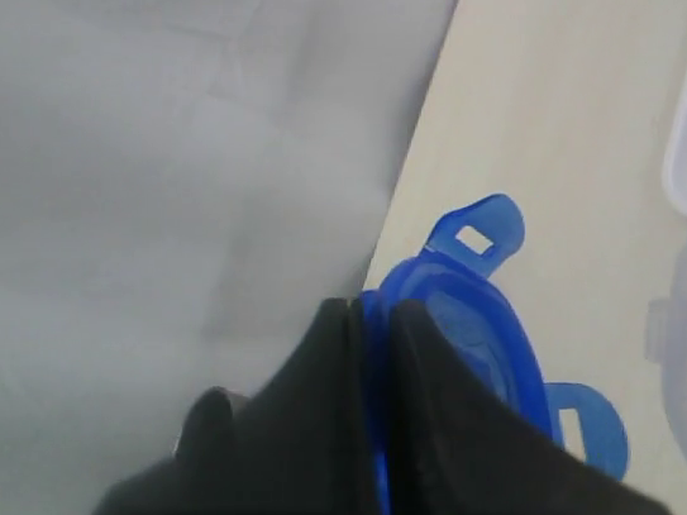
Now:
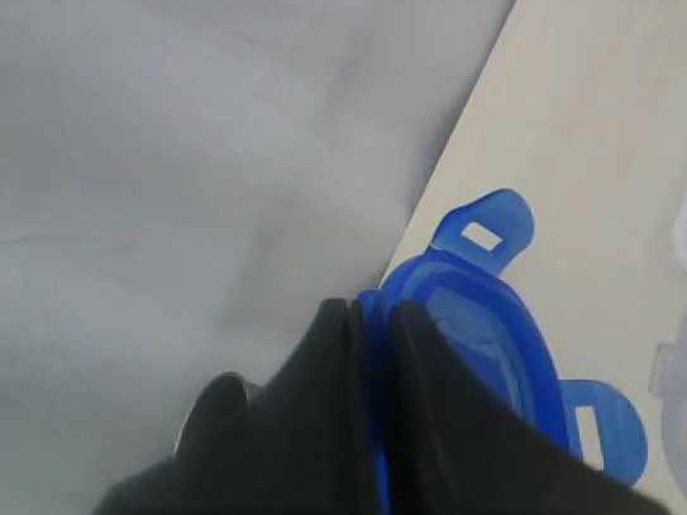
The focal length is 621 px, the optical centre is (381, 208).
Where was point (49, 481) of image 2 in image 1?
out of view
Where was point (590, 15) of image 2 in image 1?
out of view
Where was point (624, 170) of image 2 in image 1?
[603, 118]
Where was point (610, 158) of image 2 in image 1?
[587, 108]
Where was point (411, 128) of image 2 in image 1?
[380, 108]
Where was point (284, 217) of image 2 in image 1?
[257, 217]
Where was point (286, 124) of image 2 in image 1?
[246, 120]
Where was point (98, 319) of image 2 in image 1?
[72, 350]
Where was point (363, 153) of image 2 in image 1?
[333, 141]
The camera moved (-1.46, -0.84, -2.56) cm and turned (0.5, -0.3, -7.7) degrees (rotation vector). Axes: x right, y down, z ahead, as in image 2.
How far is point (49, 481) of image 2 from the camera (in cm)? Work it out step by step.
Match in image 1: out of view, so can't triangulate
Depth by eye ≈ 45.2 cm
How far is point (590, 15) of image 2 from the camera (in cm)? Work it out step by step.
Match in image 1: out of view, so can't triangulate
Depth by eye ≈ 51.0 cm
